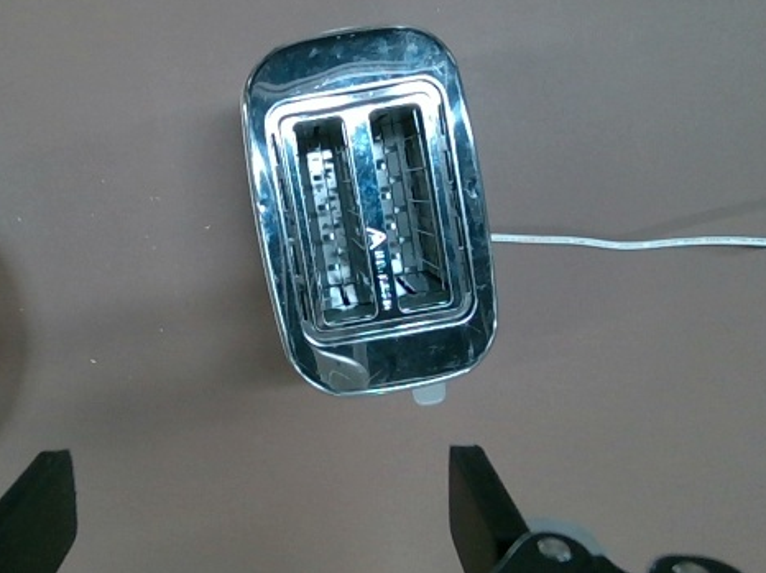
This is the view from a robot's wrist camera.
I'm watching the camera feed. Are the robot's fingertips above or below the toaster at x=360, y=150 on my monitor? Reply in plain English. The robot's fingertips appear below the toaster at x=360, y=150 in the picture.
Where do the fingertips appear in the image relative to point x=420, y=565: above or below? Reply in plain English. The fingertips appear above point x=420, y=565 in the image.
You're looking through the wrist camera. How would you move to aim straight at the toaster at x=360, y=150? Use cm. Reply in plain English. Needs 5.1 centimeters right and 8.0 centimeters up to point at the toaster.
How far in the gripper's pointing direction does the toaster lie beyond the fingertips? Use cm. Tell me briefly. About 27.7 centimeters.
